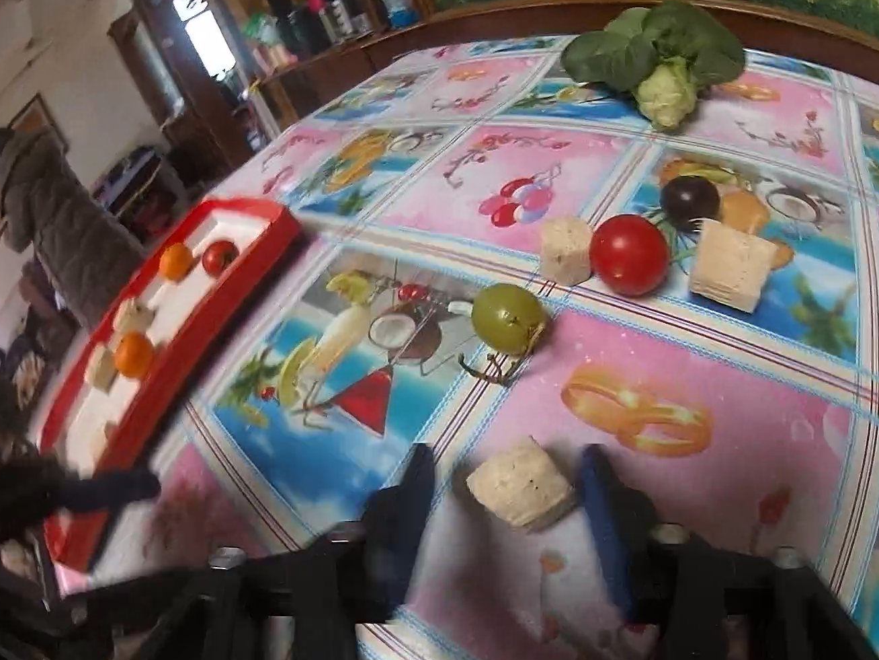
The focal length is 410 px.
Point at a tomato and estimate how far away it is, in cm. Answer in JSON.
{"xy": [631, 254], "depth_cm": 14.1}
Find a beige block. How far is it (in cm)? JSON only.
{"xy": [732, 263], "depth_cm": 12.9}
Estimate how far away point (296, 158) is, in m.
0.37
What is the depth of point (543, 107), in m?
0.29
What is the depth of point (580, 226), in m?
0.17
